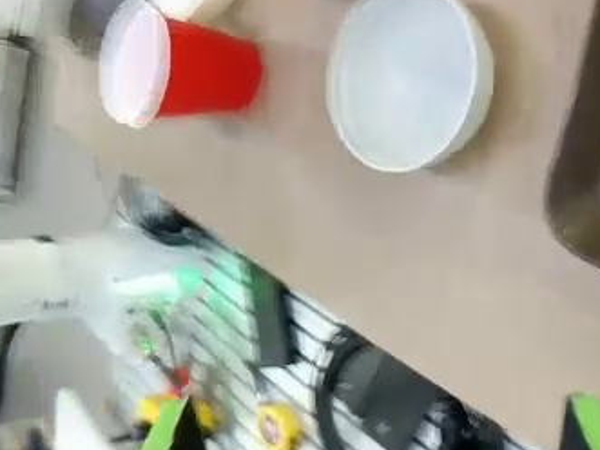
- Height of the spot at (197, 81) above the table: 7.1 cm
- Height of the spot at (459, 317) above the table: 0.0 cm
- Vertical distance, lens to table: 33.5 cm
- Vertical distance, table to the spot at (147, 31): 10.2 cm
